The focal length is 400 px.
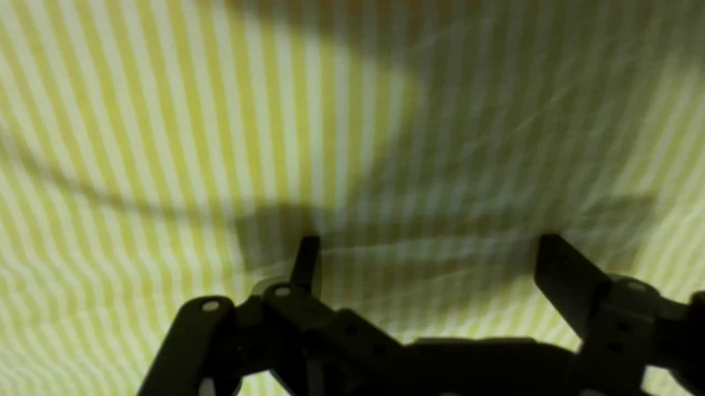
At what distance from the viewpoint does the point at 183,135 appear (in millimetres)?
130

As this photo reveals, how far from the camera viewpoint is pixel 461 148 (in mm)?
134

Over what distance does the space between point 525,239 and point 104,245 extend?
159 millimetres

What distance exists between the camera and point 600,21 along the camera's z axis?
0.115 metres

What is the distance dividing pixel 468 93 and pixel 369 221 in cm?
5.6

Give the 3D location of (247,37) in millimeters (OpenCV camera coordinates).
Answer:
(-31, -47, 115)

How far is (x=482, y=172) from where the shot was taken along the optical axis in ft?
0.456

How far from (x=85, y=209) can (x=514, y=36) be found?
0.152 m

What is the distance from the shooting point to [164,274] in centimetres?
15.9

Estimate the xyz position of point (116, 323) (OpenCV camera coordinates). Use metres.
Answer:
(-0.102, 0.053, 0.172)

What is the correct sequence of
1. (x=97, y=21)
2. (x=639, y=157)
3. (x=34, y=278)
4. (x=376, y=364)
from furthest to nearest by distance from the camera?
(x=34, y=278)
(x=639, y=157)
(x=97, y=21)
(x=376, y=364)

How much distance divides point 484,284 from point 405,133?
7.5cm

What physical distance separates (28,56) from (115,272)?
0.081 meters

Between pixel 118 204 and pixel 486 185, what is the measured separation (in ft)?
0.425

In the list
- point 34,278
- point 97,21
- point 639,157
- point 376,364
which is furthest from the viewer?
point 34,278

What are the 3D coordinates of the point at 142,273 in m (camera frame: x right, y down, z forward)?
(-0.083, 0.029, 0.159)

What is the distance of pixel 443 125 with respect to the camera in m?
0.130

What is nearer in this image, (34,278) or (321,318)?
(321,318)

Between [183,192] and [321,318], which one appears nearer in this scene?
[321,318]

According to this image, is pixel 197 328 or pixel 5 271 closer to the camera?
pixel 197 328

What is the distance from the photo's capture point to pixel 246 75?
0.121m

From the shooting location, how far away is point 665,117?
130 millimetres

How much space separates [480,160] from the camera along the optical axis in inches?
5.38
